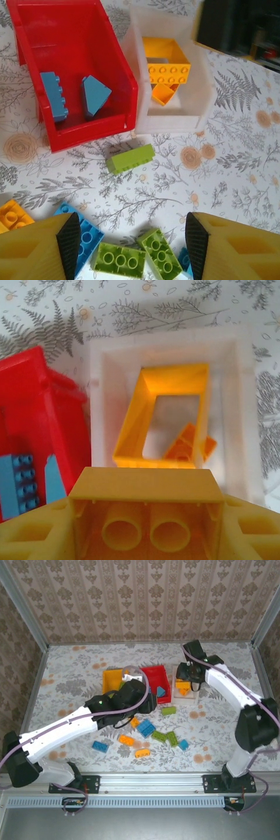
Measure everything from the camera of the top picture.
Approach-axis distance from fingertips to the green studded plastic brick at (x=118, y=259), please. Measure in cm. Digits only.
11.7

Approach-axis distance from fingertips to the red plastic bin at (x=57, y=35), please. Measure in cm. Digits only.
29.4

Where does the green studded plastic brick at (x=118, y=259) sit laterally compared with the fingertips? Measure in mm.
left by 15

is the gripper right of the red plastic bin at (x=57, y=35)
Yes

